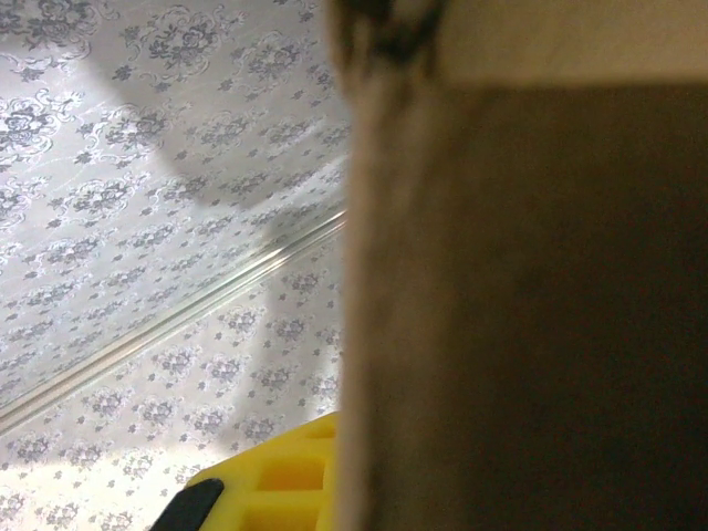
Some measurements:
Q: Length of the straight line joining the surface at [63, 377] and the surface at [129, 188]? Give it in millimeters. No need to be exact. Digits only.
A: 475
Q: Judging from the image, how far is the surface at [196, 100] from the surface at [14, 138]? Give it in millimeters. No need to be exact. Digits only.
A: 132
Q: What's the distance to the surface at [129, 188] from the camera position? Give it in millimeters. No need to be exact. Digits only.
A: 412
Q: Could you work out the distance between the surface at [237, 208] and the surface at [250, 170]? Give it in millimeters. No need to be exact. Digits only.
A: 79
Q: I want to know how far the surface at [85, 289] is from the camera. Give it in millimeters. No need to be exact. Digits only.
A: 523
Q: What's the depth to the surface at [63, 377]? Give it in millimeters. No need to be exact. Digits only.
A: 707
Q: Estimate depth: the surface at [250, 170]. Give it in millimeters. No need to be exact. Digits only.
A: 509
